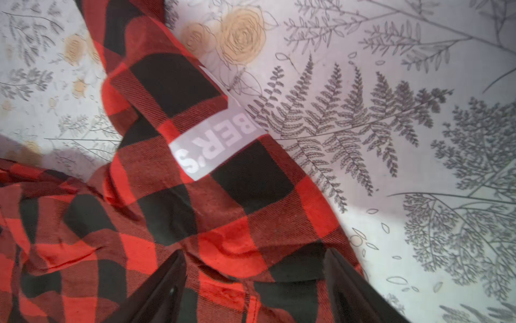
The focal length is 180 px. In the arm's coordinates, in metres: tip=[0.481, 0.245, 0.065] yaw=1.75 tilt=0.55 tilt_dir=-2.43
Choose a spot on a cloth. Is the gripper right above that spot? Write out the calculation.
Cloth: at (88, 237)
Where the gripper would land: (263, 242)
Offset right in the image ≈ -0.165 m
Offset up in the image ≈ -0.017 m, after correcting for the viewing angle (in raw pixels, the point is above the landing spot)
Image right, in the arm's axes = (cos(yaw), sin(yaw)) = (cos(1.75), sin(1.75)) = (-0.178, 0.984)
Image up, in the arm's axes = (-sin(yaw), cos(yaw)) = (-0.984, -0.178)
Move = offset right × image right + offset up × image up = -0.165 × (-0.178, 0.984) + (-0.017) × (-0.984, -0.178) = (0.046, -0.159) m
Goal = tip + move = (0.481, 0.245) + (0.046, -0.159) = (0.527, 0.086) m
Distance to move = √(0.046² + (-0.159)²) = 0.166 m
Lined up (within 0.02 m)? 0.166 ≥ 0.02, so no
